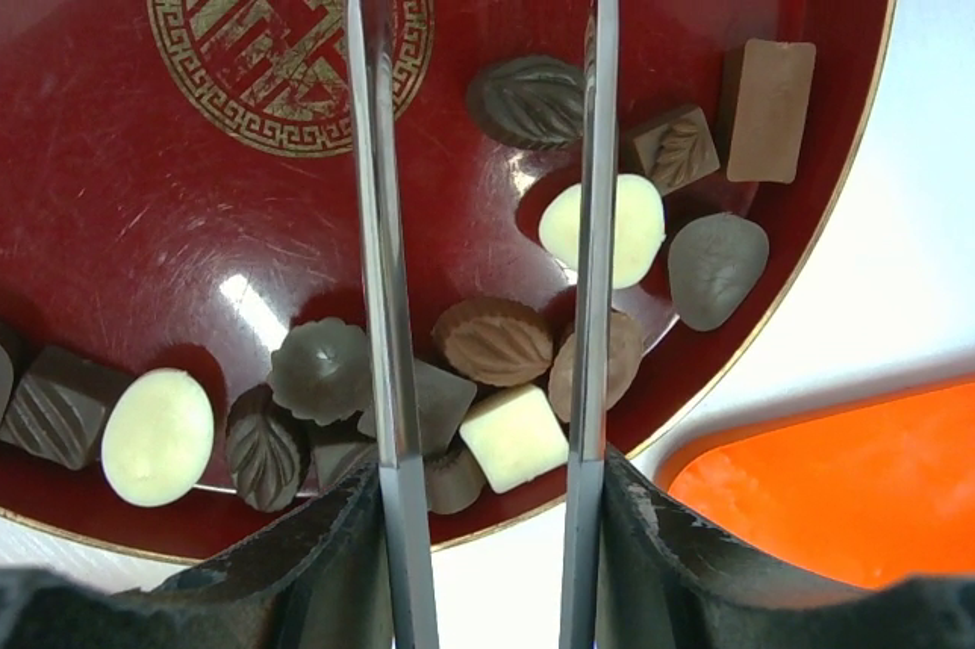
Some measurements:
Operator: At a 1cm opening, is the chocolate at pixel (766,67) narrow enough for the gripper fingers? (yes/no)
Robot: No
Operator: If the robot picked up the orange lid at pixel (939,480), which way would it have to carry it in the image to reach the red plate at pixel (102,165), down or up?
Robot: up
Operator: Which way across the photo must the red plate at pixel (102,165) be dragged so that it reaches the orange lid at pixel (939,480)? Answer right or left.
Robot: right
Operator: Considering the location of the red plate at pixel (102,165), what displacement along the camera's left/right, up/down and forward/back would the chocolate at pixel (766,67) need to reach it? Use centimetres.
Robot: 17.5 to the left / 2.7 down / 0.3 back
Operator: If the robot picked up the chocolate at pixel (766,67) and set it down at the orange lid at pixel (939,480), would the object move farther from the camera or closer to the camera?
Robot: farther
